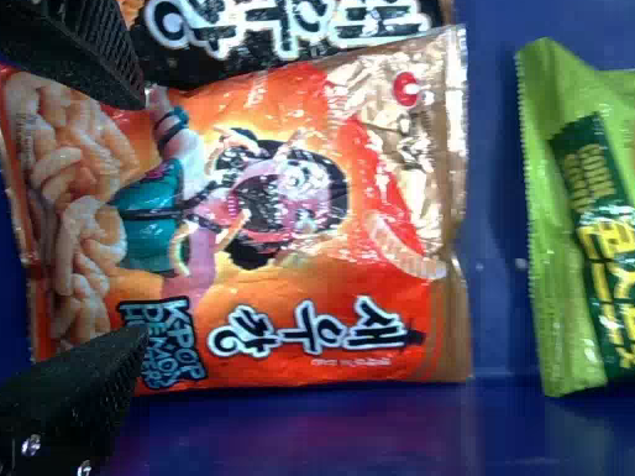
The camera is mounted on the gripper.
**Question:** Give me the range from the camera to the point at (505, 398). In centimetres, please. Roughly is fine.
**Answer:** 23 cm

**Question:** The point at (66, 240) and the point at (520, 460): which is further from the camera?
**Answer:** the point at (66, 240)

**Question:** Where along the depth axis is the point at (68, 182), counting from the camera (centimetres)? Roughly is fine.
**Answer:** 22 cm

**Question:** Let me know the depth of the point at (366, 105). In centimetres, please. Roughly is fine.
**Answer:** 21 cm

